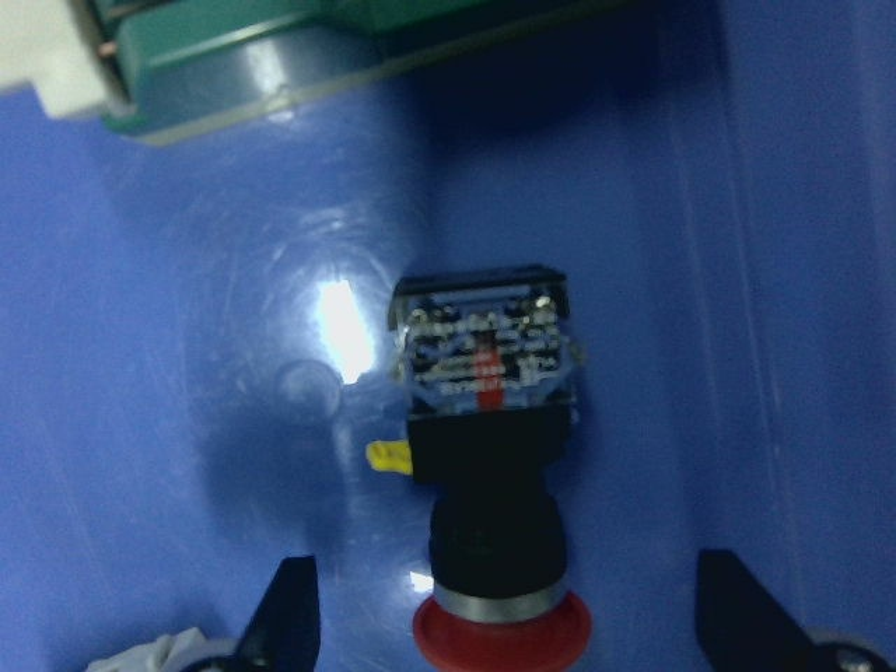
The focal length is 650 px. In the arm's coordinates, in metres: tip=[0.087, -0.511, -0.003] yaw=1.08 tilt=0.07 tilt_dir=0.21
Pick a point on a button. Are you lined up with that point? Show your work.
Button: pixel (490, 422)
Going straight down, the gripper lands at: (502, 571)
Gap right in the picture ≈ -0.005 m
Gap up in the picture ≈ 0.047 m
Picture right, in the arm's axes = (cos(yaw), sin(yaw)) = (cos(1.08), sin(1.08)) = (0.471, 0.882)
Picture up, in the arm's axes = (-sin(yaw), cos(yaw)) = (-0.882, 0.471)
Move = gap right * picture right + gap up * picture up = -0.005 * (0.471, 0.882) + 0.047 * (-0.882, 0.471) = (-0.044, 0.018) m
Target = tip + move = (0.087, -0.511) + (-0.044, 0.018) = (0.043, -0.493) m
Distance to move = sqrt((-0.044)^2 + 0.018^2) = 0.048 m
Lined up (within 0.02 m)? 0.048 >= 0.02, so no
